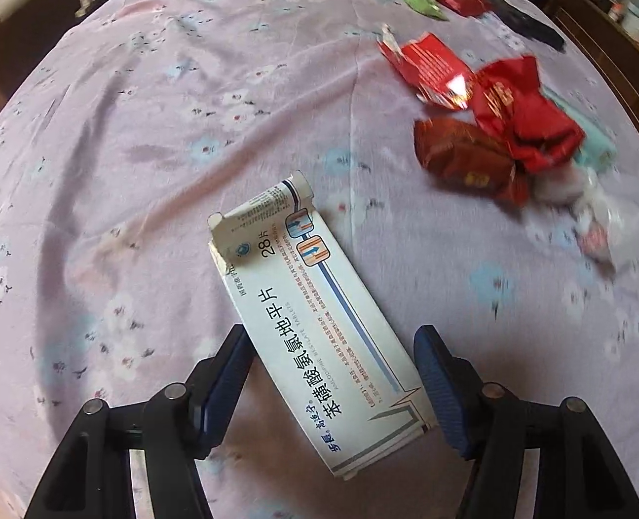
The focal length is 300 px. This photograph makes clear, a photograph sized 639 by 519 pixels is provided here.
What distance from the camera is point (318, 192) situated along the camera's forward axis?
154 mm

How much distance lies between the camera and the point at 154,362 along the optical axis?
0.393ft

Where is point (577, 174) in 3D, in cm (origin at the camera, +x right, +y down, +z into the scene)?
(15.4, -5.0, 12.7)

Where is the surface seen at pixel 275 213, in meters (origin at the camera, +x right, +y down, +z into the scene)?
(-0.020, -0.020, 0.133)

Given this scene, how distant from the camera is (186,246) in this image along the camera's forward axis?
14.0cm

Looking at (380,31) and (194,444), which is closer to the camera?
(194,444)

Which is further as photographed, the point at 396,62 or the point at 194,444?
the point at 396,62

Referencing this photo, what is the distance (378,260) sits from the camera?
0.466 ft

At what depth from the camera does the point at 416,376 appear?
0.121 metres

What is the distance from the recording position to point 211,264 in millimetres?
137

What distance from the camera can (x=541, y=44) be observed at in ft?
0.871

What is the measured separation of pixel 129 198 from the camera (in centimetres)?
14.9

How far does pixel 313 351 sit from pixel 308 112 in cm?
13.9

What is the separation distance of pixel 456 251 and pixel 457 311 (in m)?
0.031

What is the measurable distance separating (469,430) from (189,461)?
2.73 inches

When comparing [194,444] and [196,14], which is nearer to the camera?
[194,444]

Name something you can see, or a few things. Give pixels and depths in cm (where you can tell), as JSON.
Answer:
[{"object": "lilac flowered tablecloth", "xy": [138, 145], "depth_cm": 16.4}, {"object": "white medicine box", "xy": [317, 317], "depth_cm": 12.8}, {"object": "red packet", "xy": [459, 0]}]

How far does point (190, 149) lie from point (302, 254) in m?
0.099
